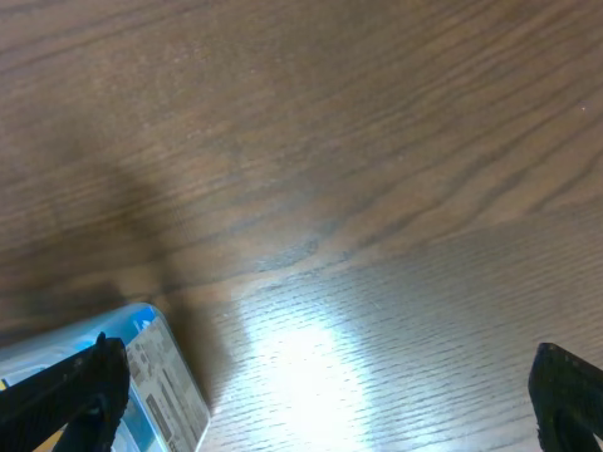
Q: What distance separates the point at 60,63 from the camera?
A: Around 0.277 m.
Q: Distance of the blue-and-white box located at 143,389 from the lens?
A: Around 0.248 m.
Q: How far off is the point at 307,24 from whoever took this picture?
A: Around 0.252 m.
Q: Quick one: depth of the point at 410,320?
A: Around 0.280 m.
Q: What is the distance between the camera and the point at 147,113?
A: Around 0.276 m.
